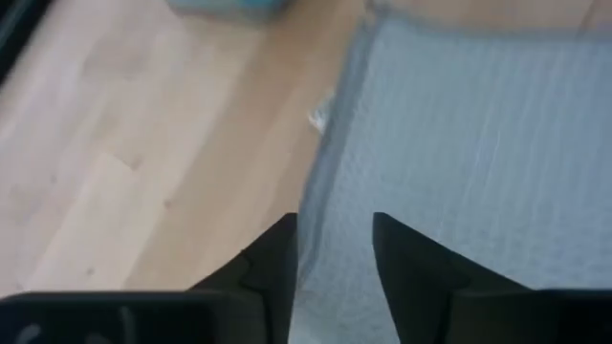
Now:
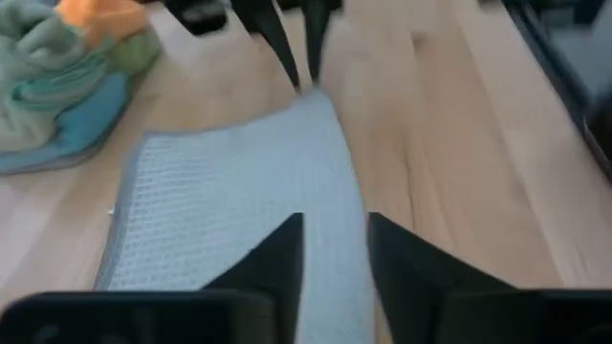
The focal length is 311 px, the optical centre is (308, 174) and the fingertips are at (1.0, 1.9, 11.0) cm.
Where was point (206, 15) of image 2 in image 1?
out of view
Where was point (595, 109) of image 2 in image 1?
out of view
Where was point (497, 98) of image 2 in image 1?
out of view
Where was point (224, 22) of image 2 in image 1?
out of view
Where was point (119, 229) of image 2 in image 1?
[327, 159]
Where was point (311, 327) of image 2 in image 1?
out of view
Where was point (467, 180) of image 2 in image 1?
out of view
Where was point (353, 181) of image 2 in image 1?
out of view
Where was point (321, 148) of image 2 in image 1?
out of view
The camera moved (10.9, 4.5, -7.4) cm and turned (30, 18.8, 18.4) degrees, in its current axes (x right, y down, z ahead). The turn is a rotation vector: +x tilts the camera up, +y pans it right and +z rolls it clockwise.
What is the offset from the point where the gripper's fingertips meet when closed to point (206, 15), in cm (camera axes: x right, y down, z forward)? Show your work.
In image 1: out of view, so can't triangulate
Estimated depth ≈ 25.0 cm
Right of the camera ≈ -8.3 cm
Down from the camera ≈ -12.9 cm
Offset = (right, down, depth) - fingertips = (-8.3, -12.9, 25.0) - (1.0, 1.9, 11.0) = (-9.3, -14.8, 14.0) cm
Between the fingers? no
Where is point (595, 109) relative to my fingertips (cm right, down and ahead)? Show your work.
In image 1: out of view, so can't triangulate
Estimated depth ≈ 19.5 cm
Right of the camera ≈ 18.3 cm
Down from the camera ≈ -4.2 cm
Offset = (right, down, depth) - fingertips = (18.3, -4.2, 19.5) - (1.0, 1.9, 11.0) = (17.3, -6.1, 8.5) cm
Between the fingers? no
